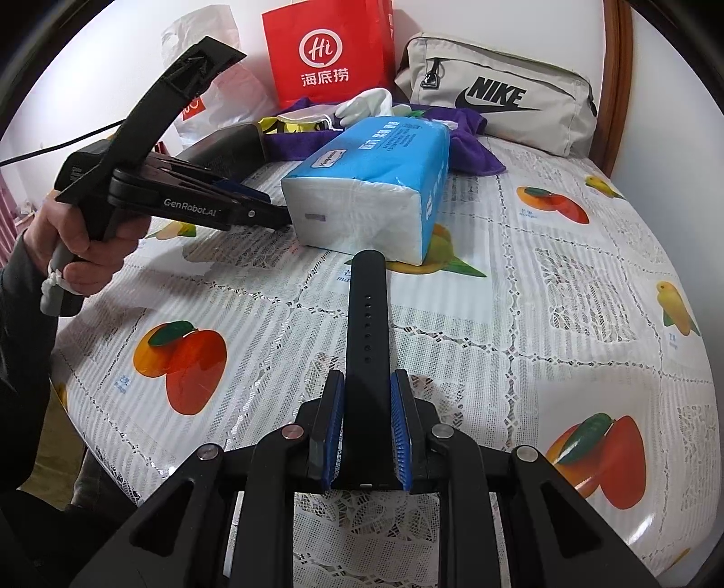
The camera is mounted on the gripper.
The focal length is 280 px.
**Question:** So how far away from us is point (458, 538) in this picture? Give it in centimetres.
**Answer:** 4.1 centimeters

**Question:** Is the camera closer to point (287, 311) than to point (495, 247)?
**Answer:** Yes

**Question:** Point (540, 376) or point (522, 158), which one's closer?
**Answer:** Point (540, 376)

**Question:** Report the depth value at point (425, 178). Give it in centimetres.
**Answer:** 14.4 centimeters

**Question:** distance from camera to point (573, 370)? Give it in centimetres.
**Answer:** 11.6 centimeters

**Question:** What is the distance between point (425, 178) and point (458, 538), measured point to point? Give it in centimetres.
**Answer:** 16.0 centimeters

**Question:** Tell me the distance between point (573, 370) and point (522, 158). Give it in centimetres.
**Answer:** 31.5 centimeters

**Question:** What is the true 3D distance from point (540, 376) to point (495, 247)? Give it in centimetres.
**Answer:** 9.9 centimeters

